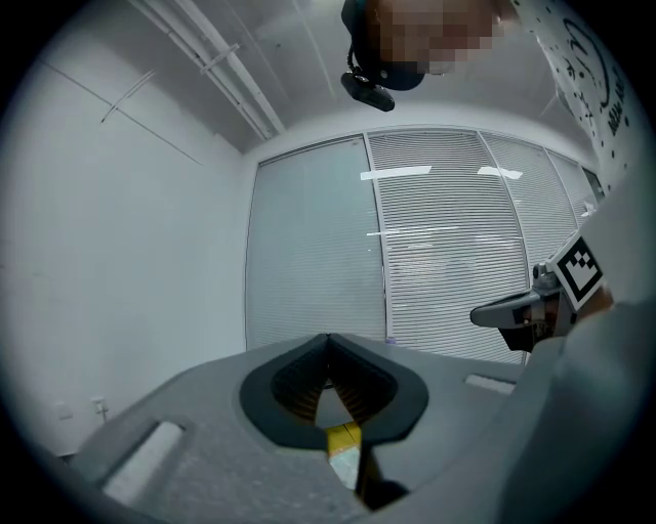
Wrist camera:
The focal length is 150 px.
- Distance of point 447,343 relative to point 286,198 in inches? Digits only.
= 63.7
- Depth to point 340,173, please. I need it in inches. Digits only.
= 45.8
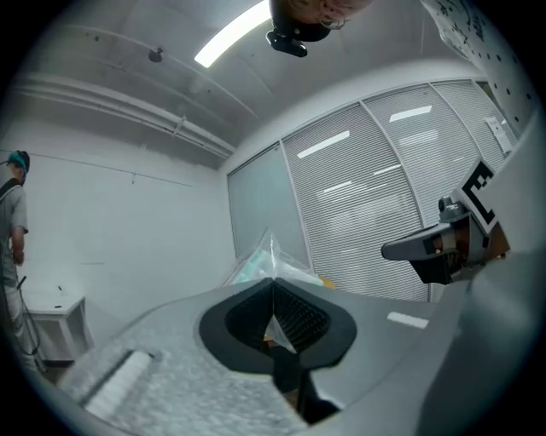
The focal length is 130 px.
- Distance of point 366,155 relative to point 382,242 in inches? Digits only.
= 33.3
- Depth to point 309,249, please. I need it in inches. Digits only.
= 50.1
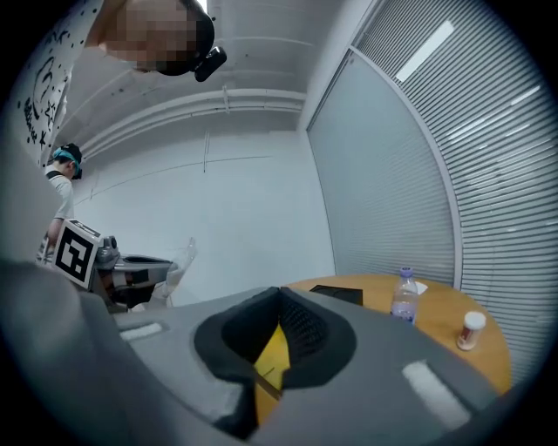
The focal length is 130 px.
- Distance of point 211,245 relative to point 192,172 in inches? Digits only.
= 40.2
- Depth to point 192,172, please. I need it in inches. Digits only.
= 59.5
